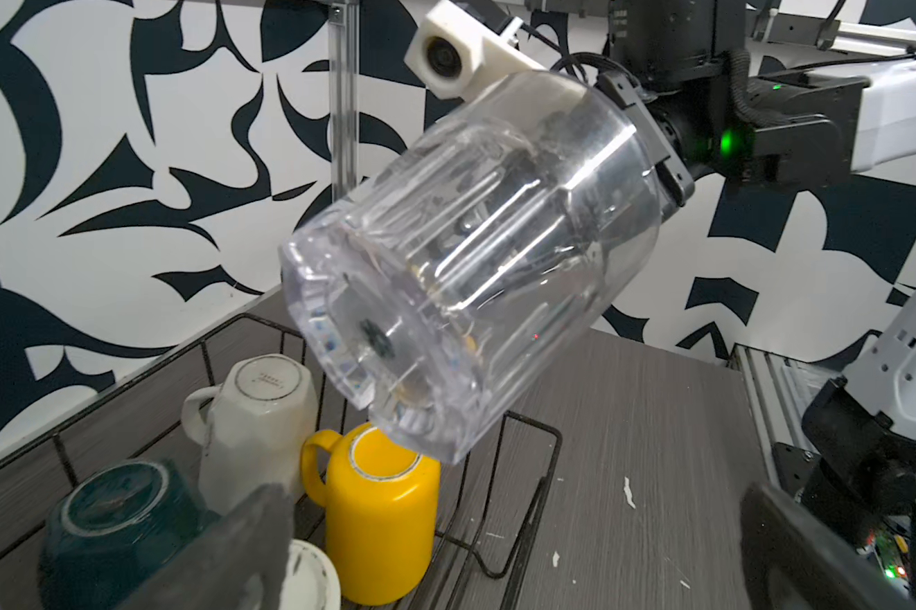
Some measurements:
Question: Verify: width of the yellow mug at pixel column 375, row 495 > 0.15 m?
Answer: No.

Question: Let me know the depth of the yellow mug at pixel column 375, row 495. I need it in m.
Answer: 0.307 m.

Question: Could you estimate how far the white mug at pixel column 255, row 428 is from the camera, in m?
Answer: 0.338 m.

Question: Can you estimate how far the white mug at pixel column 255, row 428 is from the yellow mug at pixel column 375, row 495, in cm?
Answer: 10.6 cm.

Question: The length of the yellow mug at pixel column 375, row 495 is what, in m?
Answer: 0.118 m.

